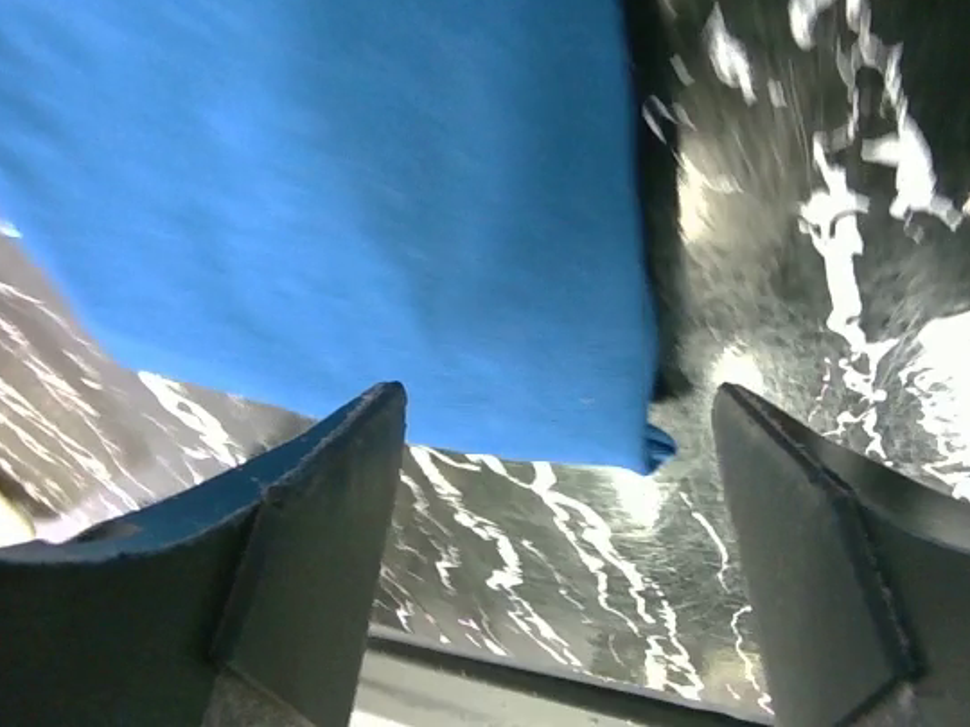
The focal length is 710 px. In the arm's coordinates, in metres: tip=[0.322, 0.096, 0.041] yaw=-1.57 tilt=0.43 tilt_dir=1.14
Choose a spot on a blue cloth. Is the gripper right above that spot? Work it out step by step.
Blue cloth: at (309, 106)
Going straight down, the gripper lands at: (592, 334)
Offset right in the image ~ -0.063 m
Offset up in the image ~ 0.049 m
Image right, in the arm's axes = (cos(yaw), sin(yaw)) = (cos(-1.57), sin(-1.57)) = (0.001, -1.000)
Image up, in the arm's axes = (-sin(yaw), cos(yaw)) = (1.000, 0.001)
Move = offset right * image right + offset up * image up = -0.063 * (0.001, -1.000) + 0.049 * (1.000, 0.001) = (0.049, 0.063) m
Goal = tip + move = (0.322, 0.096) + (0.049, 0.063) = (0.371, 0.159) m
Length of the move = sqrt(0.049**2 + 0.063**2) = 0.080 m
Lined up (within 0.02 m)? 0.080 >= 0.02, so no
